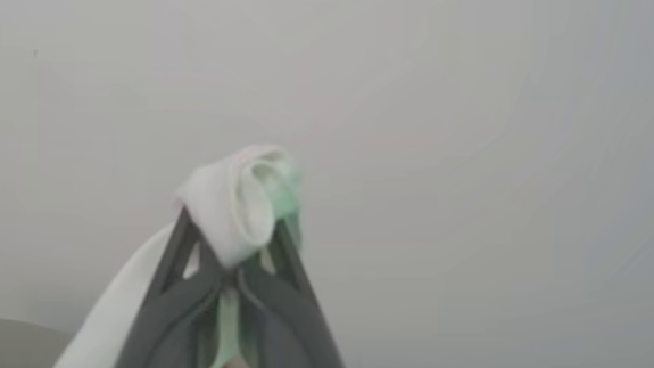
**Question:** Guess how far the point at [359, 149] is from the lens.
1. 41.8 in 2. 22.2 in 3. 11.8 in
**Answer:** 2

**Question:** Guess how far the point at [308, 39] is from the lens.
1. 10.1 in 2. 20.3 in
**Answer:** 2

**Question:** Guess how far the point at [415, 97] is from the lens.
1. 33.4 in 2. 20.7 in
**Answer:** 2

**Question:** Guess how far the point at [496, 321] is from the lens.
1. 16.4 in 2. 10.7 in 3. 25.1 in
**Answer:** 3

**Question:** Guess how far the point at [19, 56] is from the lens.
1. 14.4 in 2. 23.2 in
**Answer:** 2

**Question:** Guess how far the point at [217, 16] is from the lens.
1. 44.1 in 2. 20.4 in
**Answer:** 2

